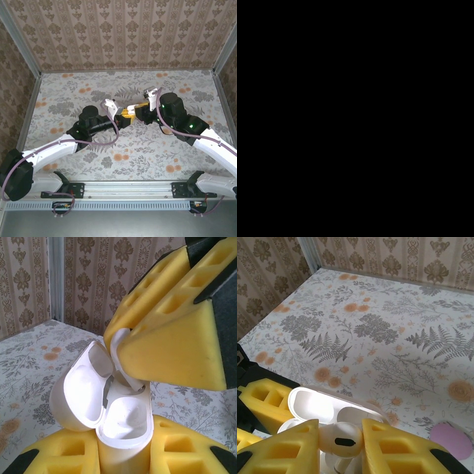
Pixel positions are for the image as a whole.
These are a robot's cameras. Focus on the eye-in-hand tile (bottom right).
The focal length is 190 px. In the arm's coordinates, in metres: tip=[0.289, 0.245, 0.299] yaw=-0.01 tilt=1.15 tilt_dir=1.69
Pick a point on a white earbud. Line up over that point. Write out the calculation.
White earbud: pixel (340, 438)
Spot straight below the gripper: (340, 428)
Error right in the picture ≈ 0.004 m
Error up in the picture ≈ -0.008 m
Picture right, in the arm's axes = (cos(yaw), sin(yaw)) = (cos(-0.01), sin(-0.01)) = (1.000, -0.010)
Picture up, in the arm's axes = (-sin(yaw), cos(yaw)) = (0.010, 1.000)
Move = error right × picture right + error up × picture up = 0.004 × (1.000, -0.010) + (-0.008) × (0.010, 1.000) = (0.004, -0.008) m
Target = tip + move = (0.289, 0.245) + (0.004, -0.008) = (0.293, 0.237) m
Distance to move = √(0.004² + (-0.008)²) = 0.009 m
Lined up to begin with (within 0.02 m)? 0.009 < 0.02, so yes
